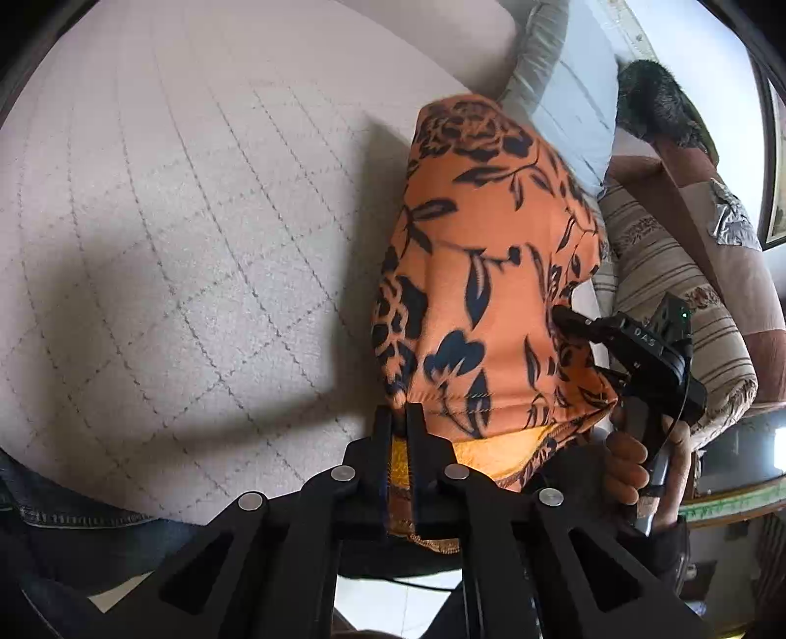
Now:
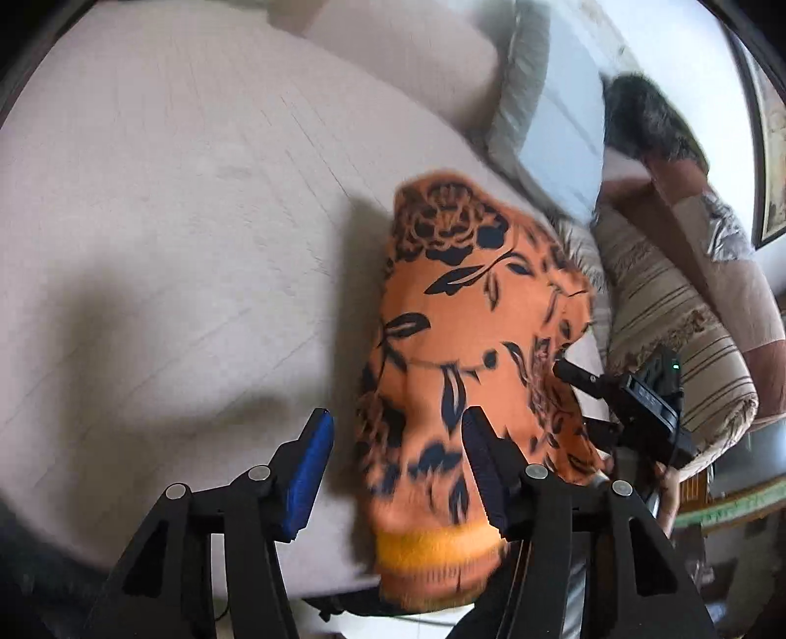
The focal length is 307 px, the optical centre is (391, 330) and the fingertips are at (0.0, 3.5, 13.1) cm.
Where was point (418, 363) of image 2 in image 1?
[444, 245]
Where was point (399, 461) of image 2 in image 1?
[417, 349]
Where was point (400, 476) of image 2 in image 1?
[417, 368]
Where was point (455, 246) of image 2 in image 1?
[482, 148]
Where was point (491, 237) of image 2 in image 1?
[517, 146]
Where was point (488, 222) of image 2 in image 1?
[513, 134]
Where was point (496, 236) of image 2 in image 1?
[521, 147]
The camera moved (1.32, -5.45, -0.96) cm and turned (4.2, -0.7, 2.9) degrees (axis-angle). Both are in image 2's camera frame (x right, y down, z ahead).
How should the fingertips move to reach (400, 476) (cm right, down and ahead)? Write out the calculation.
Match in image 1: (417, 368)
Lens distortion: too large to triangulate
Depth by eye: about 13.3 cm
Right of the camera: about 0.4 cm
Down from the camera: about 6.9 cm
Offset = (right, down, depth) - fingertips = (0.4, 6.9, 13.3) - (0.0, 3.5, 13.1) = (0.4, 3.4, 0.2) cm
Between the fingers? no
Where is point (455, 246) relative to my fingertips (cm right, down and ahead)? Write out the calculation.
Match in image 1: (482, 148)
Lens distortion: too large to triangulate
Depth by eye: about 17.5 cm
Right of the camera: about 3.8 cm
Down from the camera: about -5.0 cm
Offset = (right, down, depth) - fingertips = (3.8, -5.0, 17.5) - (0.0, 3.5, 13.1) = (3.8, -8.5, 4.4) cm
Between the fingers? no
